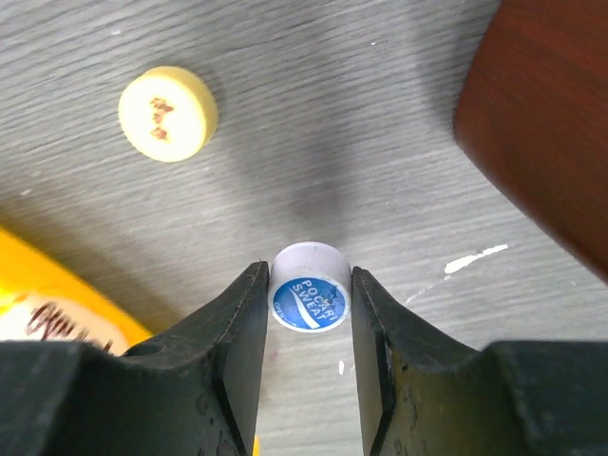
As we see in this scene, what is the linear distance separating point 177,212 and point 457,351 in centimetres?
12.8

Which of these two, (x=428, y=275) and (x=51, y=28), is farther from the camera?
(x=428, y=275)

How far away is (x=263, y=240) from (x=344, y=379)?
95 millimetres

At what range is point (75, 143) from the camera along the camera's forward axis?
158 millimetres

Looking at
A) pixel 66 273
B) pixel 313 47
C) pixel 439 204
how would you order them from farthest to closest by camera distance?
1. pixel 66 273
2. pixel 439 204
3. pixel 313 47

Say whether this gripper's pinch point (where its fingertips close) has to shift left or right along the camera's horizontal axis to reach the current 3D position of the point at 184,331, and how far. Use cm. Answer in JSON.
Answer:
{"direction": "left", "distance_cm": 2.7}

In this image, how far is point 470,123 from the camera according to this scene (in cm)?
12.3

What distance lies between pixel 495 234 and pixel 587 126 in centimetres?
9.1

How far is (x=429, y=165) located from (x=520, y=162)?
0.055 metres

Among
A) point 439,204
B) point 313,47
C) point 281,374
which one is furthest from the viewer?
point 281,374

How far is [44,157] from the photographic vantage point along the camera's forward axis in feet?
0.532

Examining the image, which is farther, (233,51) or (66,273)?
(66,273)

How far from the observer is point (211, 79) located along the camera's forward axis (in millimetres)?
140

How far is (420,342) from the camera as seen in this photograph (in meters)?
0.079

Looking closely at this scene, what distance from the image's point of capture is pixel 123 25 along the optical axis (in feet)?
0.438

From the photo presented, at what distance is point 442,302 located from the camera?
0.600 feet

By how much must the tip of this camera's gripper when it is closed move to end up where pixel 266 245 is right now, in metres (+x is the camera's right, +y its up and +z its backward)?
(-0.018, 0.010, -0.025)

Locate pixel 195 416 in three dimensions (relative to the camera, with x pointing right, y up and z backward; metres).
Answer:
(-0.017, -0.029, -0.063)

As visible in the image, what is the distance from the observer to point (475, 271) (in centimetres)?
17.2

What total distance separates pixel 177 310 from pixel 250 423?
0.101m

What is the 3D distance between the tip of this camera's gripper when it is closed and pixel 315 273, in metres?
0.016

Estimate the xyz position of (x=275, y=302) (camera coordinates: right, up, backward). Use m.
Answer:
(-0.009, -0.025, -0.139)

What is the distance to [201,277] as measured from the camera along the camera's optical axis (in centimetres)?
18.8

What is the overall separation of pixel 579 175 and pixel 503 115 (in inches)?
1.26

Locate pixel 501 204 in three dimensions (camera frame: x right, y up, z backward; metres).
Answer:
(0.076, 0.009, -0.155)

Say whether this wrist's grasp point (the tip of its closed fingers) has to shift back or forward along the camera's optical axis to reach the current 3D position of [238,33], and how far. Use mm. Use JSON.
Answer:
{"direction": "back", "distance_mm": 18}
